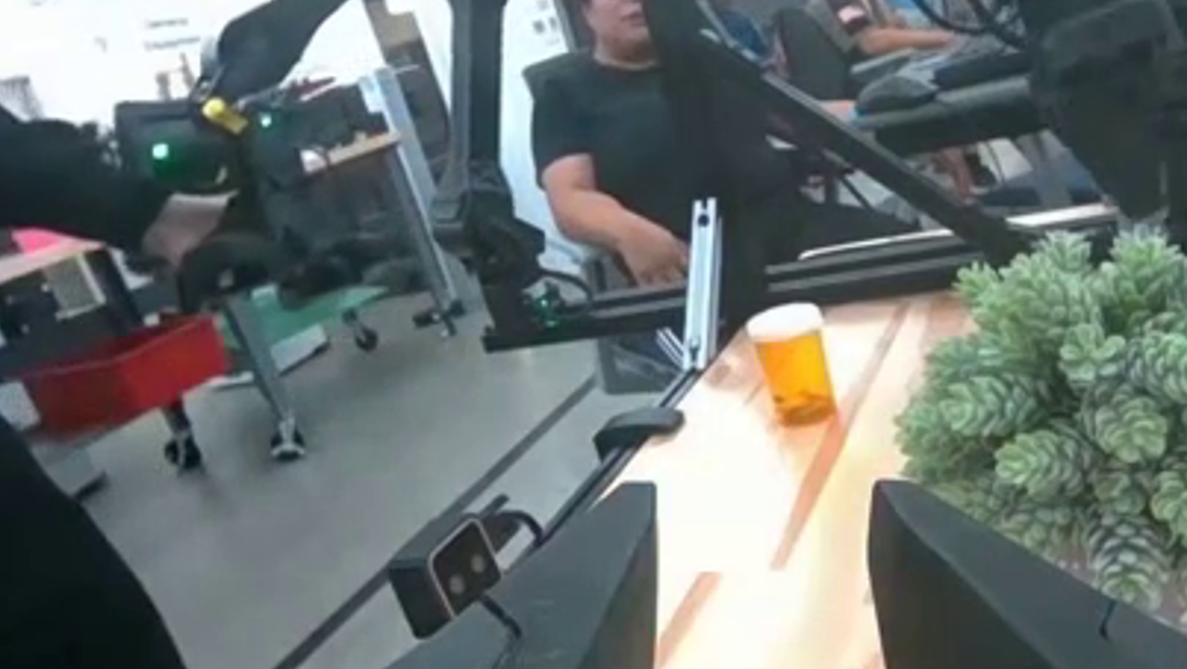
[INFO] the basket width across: 0.25 meters
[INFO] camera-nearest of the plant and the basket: the plant
